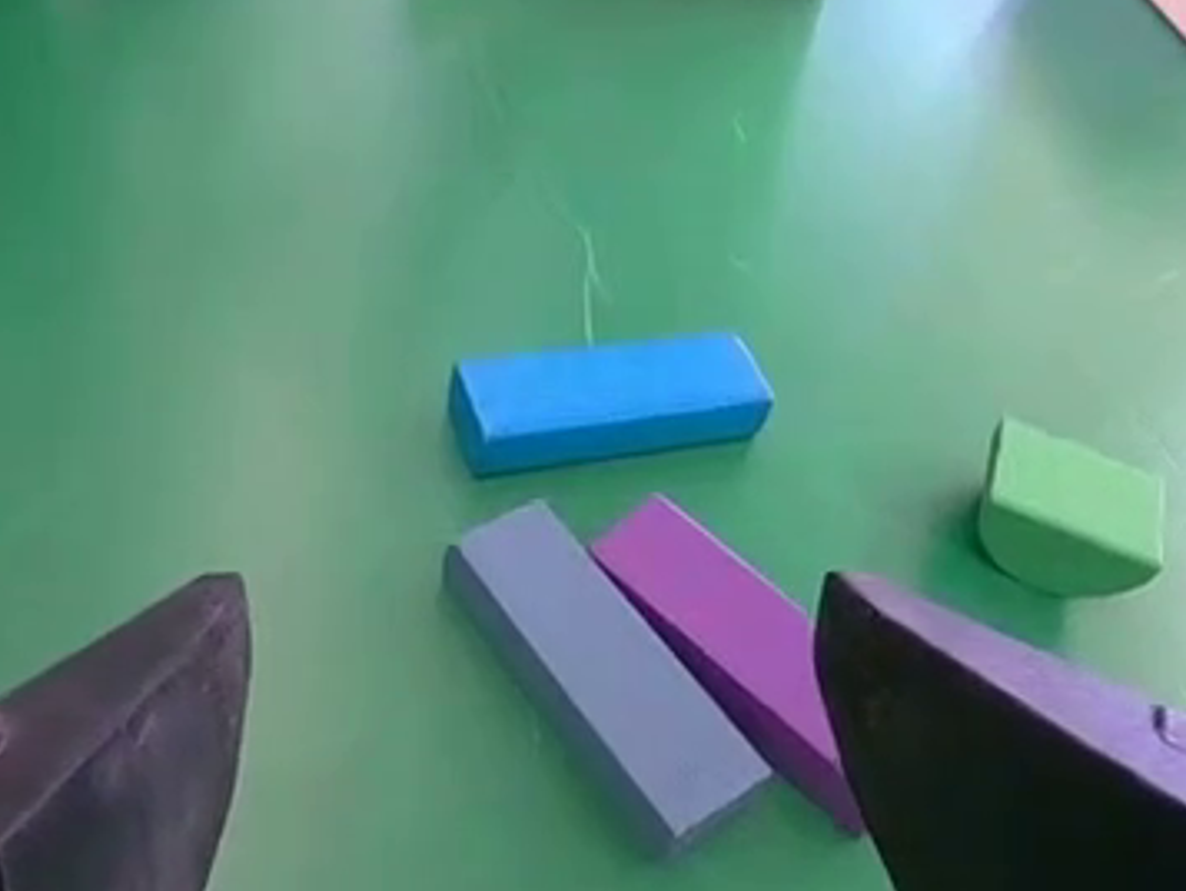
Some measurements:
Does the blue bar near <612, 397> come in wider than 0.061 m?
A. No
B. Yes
A
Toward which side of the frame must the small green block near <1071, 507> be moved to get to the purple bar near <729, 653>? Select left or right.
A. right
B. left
B
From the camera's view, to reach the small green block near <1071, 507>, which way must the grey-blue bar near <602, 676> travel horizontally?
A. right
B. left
A
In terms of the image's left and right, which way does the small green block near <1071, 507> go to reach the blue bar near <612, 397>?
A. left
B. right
A
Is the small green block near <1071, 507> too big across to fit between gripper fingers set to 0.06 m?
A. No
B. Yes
A
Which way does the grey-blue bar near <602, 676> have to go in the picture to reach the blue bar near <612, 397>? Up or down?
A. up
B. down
A
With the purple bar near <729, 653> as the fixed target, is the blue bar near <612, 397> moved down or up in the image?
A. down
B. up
A
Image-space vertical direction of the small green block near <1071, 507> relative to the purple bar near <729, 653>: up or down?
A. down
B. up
B
